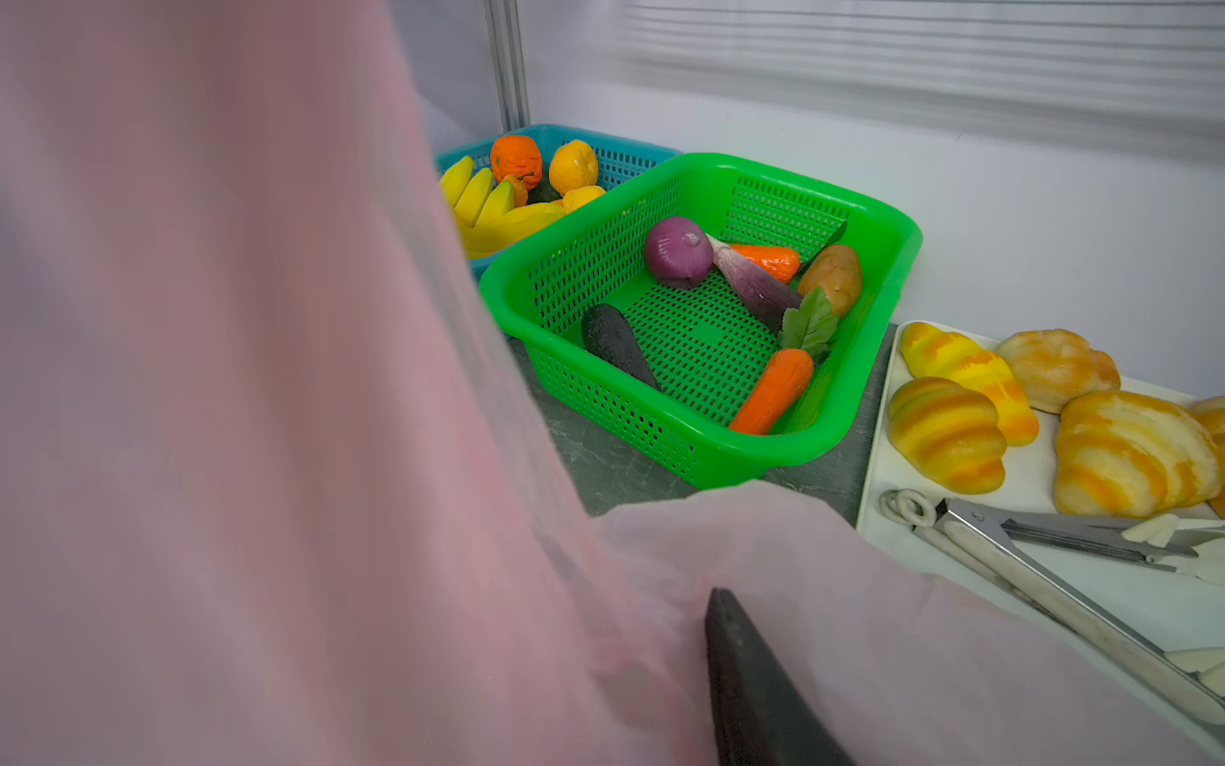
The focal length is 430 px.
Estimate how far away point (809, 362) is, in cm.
35.4
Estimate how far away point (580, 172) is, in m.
0.555
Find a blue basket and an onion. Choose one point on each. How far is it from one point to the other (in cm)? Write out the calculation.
Blue basket: pixel (627, 157), depth ≈ 57.7 cm
Onion: pixel (678, 248), depth ≈ 43.7 cm
Difference across the image ≈ 15.8 cm
Depth difference = 57.7 - 43.7 = 14.0 cm
Total distance = √(difference across the image² + depth difference²) = √(15.8² + 14.0²) = 21.1 cm
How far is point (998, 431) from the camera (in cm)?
29.8
